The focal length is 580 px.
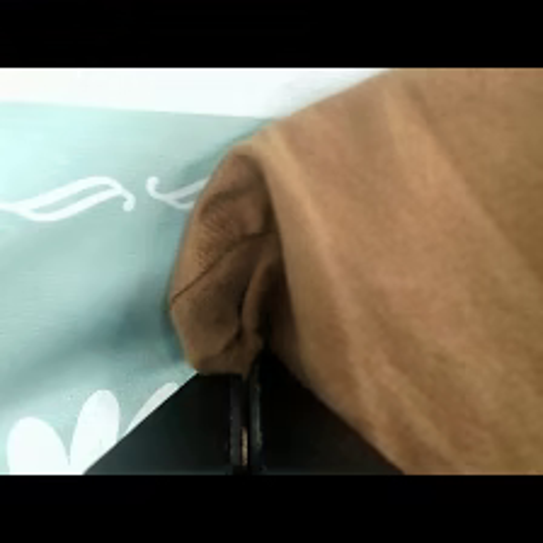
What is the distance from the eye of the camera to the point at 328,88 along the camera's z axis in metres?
0.131

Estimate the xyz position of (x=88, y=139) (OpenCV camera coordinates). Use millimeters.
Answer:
(-30, -26, 105)

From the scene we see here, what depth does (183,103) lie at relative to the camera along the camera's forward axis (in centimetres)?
11.2

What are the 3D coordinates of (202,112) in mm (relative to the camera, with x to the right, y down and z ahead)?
(-10, -33, 115)

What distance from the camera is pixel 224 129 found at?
12.0 centimetres

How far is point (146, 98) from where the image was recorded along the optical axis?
0.108 meters

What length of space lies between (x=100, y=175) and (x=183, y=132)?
1.9 centimetres

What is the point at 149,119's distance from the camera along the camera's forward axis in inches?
4.33

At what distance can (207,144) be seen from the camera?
0.119m

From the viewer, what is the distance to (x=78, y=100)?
0.101m

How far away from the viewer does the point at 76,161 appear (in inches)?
4.15

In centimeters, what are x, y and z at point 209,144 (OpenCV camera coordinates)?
(-0.9, -2.8, 11.9)

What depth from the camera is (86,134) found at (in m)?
0.104
